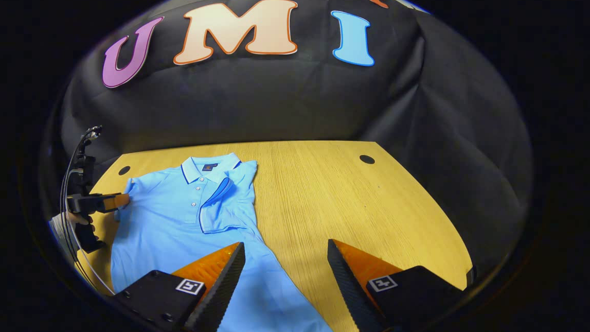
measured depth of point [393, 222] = 30 centimetres
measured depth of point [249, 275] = 19 centimetres
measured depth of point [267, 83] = 43 centimetres
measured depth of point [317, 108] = 52 centimetres
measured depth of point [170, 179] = 35 centimetres
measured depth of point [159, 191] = 30 centimetres
